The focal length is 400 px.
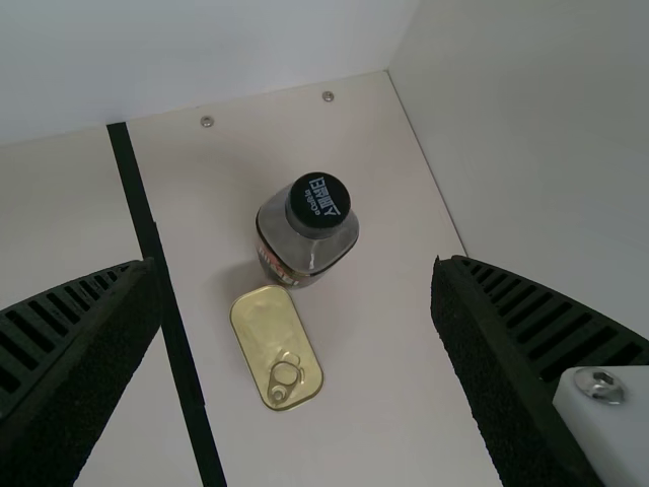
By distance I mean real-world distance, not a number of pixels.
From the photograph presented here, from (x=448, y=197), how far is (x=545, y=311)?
0.383m

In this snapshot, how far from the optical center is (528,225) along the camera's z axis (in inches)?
13.80

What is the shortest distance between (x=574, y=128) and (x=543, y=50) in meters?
0.062

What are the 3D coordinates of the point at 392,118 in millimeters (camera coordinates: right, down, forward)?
(80, -148, 473)

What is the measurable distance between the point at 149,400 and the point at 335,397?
165 millimetres

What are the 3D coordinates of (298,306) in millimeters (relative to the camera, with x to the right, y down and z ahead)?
(-26, 63, 390)

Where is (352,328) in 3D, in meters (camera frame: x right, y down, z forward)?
(0.027, 0.084, 0.394)

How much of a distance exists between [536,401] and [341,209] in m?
0.191

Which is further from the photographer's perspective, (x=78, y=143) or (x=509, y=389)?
(x=78, y=143)

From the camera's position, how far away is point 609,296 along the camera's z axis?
296mm

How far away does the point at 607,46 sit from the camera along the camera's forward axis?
24.6 centimetres

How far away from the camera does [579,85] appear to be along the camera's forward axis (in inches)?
10.65

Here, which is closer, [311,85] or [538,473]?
[538,473]

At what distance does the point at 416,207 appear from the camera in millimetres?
445

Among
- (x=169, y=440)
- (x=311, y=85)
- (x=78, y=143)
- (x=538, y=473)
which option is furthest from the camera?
(x=311, y=85)

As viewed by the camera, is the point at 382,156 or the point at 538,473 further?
the point at 382,156

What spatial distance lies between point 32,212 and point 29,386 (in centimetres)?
38.1

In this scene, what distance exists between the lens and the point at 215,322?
372mm

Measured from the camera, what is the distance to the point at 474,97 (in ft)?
1.204

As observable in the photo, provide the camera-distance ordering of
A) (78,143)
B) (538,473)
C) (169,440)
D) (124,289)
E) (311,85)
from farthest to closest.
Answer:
(311,85)
(78,143)
(169,440)
(124,289)
(538,473)

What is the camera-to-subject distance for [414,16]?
0.411m

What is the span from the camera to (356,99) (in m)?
0.470

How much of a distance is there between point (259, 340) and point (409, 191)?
236 millimetres
